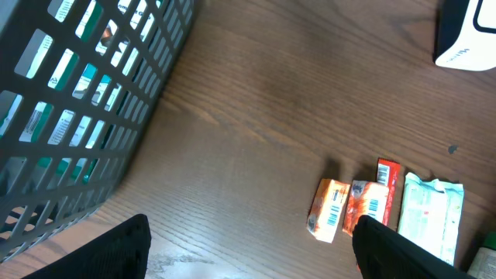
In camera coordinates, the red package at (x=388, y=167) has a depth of 360 millimeters.
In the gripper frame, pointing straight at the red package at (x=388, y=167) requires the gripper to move down.
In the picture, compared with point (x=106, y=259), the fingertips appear higher.
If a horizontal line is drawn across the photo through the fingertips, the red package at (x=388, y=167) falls above it.
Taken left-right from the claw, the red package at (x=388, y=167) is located 200 millimeters to the right.
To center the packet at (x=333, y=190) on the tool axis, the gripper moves 103 millimeters to the right and 119 millimeters down.
